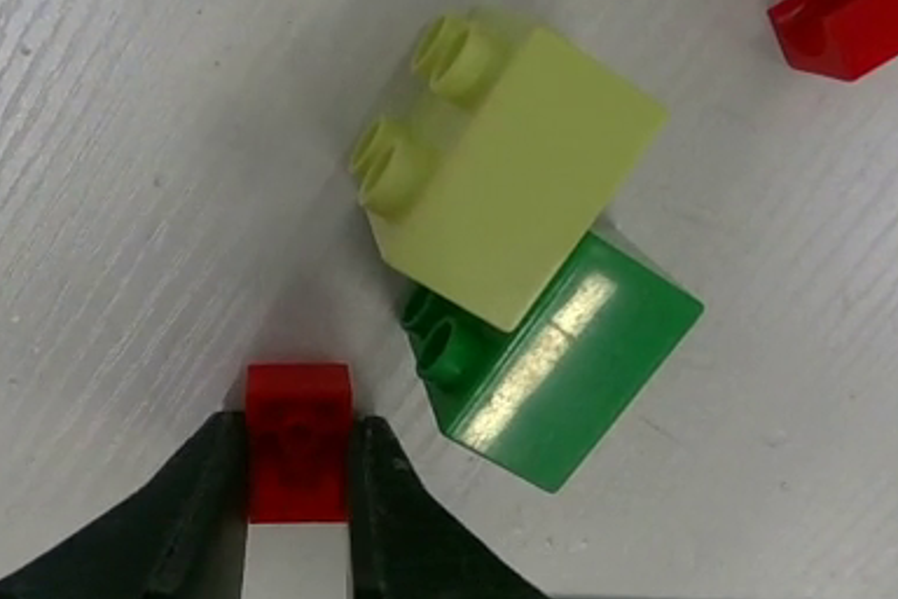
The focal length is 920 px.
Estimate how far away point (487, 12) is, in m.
0.122
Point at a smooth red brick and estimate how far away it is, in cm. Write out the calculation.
Position in the image: (298, 434)
Edge pixels: (299, 363), (299, 522)
Span in the image = 522 - 363 = 159 px
Actual span ≈ 2.5 cm
Distance from the camera = focal length · actual span / span in the image = 920 · 2.5 / 159 = 14.5 cm
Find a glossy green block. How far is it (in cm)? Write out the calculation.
Position in the image: (574, 366)
Edge pixels: (448, 436), (608, 240)
Span in the image = √((608 - 448)² + (436 - 240)²) = 253 px
Actual span ≈ 3.1 cm
Distance from the camera = focal length · actual span / span in the image = 920 · 3.1 / 253 = 11.3 cm
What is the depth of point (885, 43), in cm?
11.8
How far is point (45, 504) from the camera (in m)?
0.152
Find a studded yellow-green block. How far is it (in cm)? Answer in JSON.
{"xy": [522, 178], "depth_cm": 10.4}
